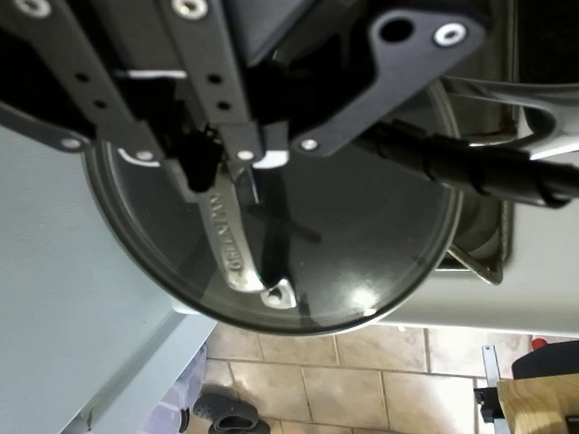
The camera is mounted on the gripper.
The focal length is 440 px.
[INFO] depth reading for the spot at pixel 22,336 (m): 0.326
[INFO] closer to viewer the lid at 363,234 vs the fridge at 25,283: lid
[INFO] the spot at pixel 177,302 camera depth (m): 0.424
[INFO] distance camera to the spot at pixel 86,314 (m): 0.378
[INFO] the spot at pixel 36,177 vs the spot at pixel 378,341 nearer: spot at pixel 36,177
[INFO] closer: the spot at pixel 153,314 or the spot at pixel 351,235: spot at pixel 351,235
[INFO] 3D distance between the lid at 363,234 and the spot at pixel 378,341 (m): 1.416
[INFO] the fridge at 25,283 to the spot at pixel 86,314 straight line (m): 0.064
